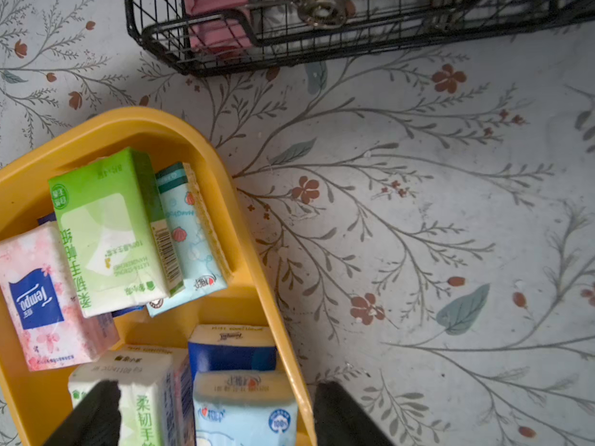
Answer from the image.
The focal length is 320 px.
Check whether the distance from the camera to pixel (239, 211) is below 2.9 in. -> no
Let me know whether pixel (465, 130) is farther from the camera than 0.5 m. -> no
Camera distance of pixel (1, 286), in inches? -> 6.2 in
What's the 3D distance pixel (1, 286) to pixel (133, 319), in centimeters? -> 8.6 cm
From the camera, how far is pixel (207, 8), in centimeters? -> 16.5 cm
